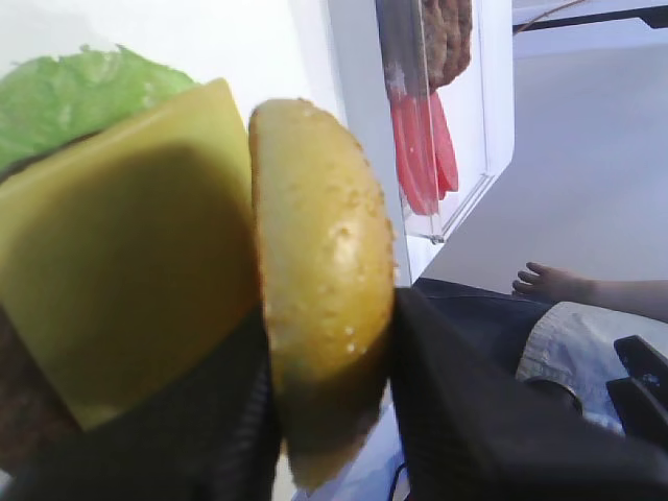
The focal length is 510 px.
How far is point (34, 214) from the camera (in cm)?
10.5
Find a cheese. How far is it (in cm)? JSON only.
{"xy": [116, 240], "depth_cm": 12.0}
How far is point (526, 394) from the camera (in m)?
0.07
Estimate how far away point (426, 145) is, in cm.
29.3
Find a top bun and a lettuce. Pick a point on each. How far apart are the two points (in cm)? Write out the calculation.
Top bun: pixel (318, 271), depth ≈ 8.9 cm
Lettuce: pixel (85, 94), depth ≈ 13.7 cm
Gap across the image ≈ 7.7 cm
Depth gap = 13.7 − 8.9 = 4.8 cm
Total distance = √(gap across the image² + depth gap²) = √(7.7² + 4.8²) = 9.1 cm
